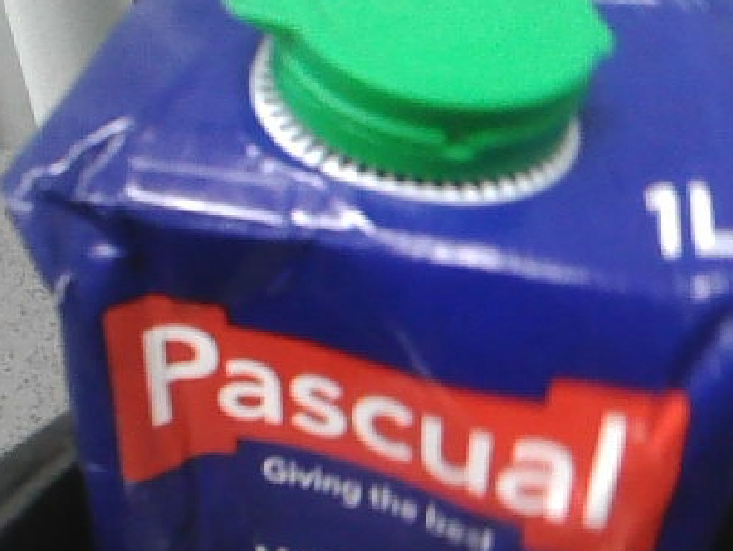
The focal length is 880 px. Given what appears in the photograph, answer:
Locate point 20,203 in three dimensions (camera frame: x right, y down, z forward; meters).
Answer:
(-0.026, -0.005, 0.067)

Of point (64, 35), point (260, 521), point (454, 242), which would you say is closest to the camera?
point (454, 242)

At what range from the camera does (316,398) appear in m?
0.074

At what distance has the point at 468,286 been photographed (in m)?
0.066

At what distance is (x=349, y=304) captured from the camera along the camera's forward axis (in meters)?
0.067

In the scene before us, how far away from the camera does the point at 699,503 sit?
76mm

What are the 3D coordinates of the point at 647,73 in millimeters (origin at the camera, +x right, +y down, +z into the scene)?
(26, -19, 81)

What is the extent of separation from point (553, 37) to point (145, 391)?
0.144 ft

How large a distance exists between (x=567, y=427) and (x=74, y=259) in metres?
0.041

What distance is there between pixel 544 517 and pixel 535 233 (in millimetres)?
27

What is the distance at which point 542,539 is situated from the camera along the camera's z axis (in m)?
0.080

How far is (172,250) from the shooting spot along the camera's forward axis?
0.066m

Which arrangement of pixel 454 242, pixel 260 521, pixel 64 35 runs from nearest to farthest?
pixel 454 242 < pixel 260 521 < pixel 64 35

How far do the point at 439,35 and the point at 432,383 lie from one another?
2.8 cm

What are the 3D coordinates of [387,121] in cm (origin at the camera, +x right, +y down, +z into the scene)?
(0.2, -1.1, 6.4)

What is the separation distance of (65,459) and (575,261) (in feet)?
0.185

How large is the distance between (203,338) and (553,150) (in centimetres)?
3.2

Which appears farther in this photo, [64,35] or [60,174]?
[64,35]

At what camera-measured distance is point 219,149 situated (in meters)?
0.068

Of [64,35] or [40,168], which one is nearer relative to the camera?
[40,168]

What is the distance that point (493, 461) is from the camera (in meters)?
0.076

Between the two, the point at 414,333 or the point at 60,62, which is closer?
the point at 414,333

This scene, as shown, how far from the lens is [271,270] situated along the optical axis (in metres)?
0.066
